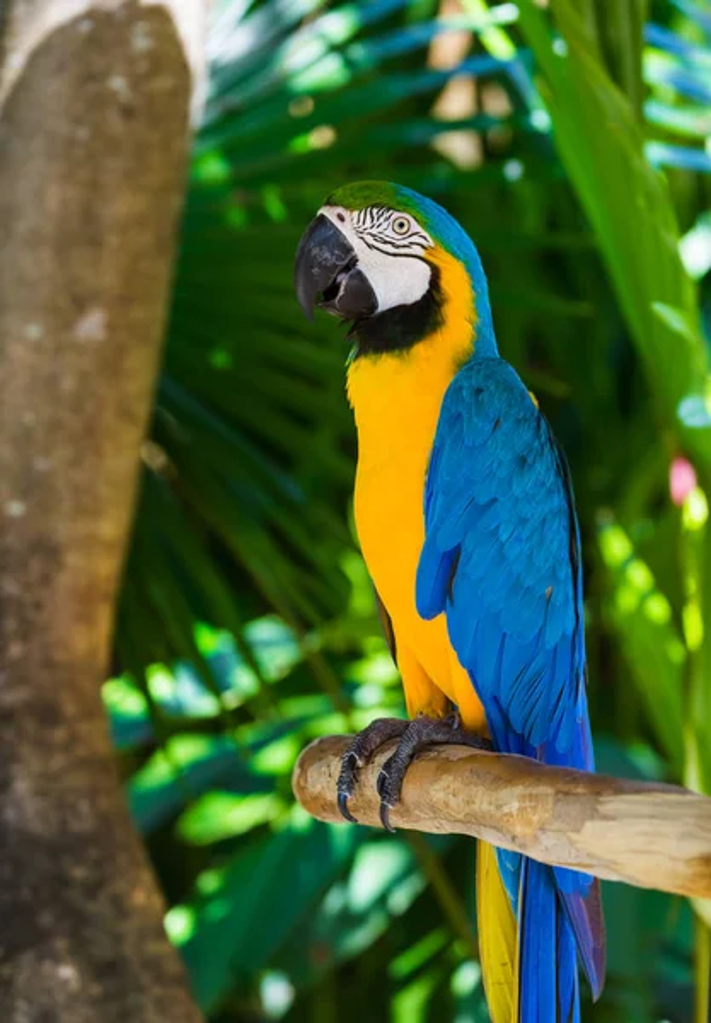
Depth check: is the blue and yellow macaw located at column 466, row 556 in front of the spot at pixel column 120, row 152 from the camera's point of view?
Yes
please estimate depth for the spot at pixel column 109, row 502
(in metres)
Close to 1.42 metres.
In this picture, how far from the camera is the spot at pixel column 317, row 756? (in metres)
I'd say 1.25 metres.
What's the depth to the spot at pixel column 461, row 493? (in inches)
The spot at pixel column 461, row 493 sits about 45 inches away.
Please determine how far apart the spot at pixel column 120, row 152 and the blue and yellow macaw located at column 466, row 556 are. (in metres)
Best guess: 0.49 metres.
